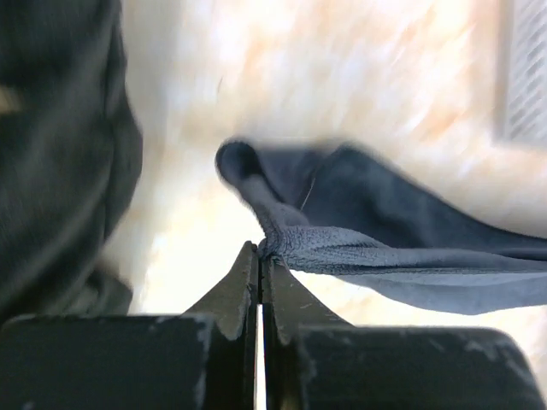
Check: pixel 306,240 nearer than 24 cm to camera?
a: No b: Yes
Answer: b: Yes
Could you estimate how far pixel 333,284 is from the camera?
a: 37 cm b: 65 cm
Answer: a: 37 cm
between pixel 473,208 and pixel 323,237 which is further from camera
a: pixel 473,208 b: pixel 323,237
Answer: a: pixel 473,208
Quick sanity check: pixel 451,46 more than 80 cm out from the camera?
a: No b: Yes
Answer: a: No
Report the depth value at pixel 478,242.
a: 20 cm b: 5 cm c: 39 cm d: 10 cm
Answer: c: 39 cm
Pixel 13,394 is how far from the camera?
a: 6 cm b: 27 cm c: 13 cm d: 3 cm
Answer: d: 3 cm
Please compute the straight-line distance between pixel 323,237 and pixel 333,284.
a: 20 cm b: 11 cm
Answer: a: 20 cm
